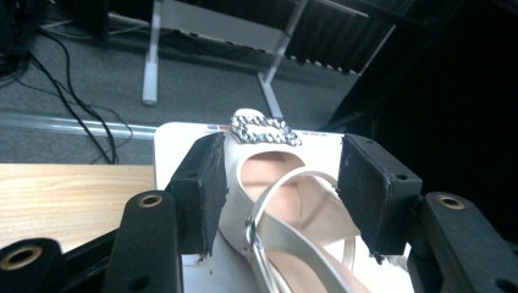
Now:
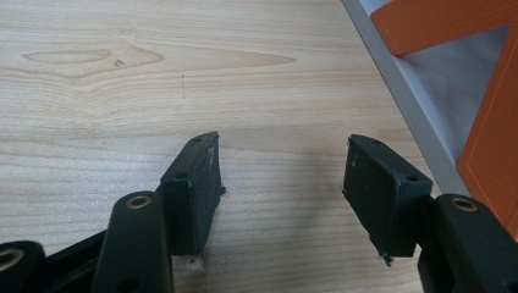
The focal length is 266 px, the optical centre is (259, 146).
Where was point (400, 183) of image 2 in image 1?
on the gripper
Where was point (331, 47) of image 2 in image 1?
out of view
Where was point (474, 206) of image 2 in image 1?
on the gripper
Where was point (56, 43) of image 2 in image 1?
out of view
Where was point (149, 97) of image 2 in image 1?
out of view
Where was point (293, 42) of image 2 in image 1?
out of view
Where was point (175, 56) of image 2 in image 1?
out of view
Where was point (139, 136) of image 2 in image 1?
out of view
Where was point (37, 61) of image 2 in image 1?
out of view
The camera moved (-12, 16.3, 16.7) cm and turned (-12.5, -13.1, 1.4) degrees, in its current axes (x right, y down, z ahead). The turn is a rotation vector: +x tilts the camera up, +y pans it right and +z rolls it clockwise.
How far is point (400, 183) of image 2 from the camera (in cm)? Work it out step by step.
Same point in image 1: it moves with the camera, so can't triangulate
Depth by eye ≈ 6.9 cm
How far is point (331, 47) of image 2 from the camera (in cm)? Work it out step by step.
Same point in image 1: out of view, so can't triangulate
Depth by eye ≈ 16.6 cm
